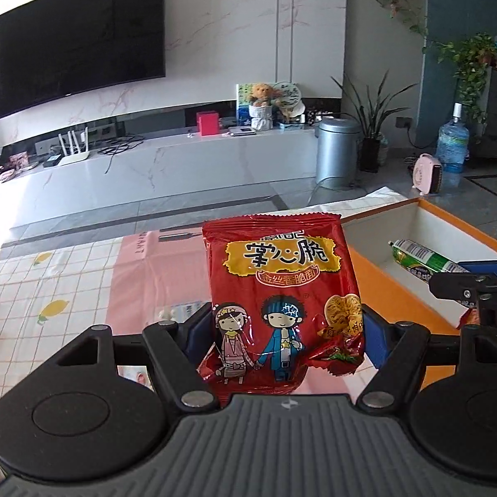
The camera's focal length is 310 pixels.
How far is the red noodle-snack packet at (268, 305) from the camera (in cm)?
13.0
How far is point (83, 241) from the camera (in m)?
1.276
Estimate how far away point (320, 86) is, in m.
1.891
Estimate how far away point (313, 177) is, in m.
1.934
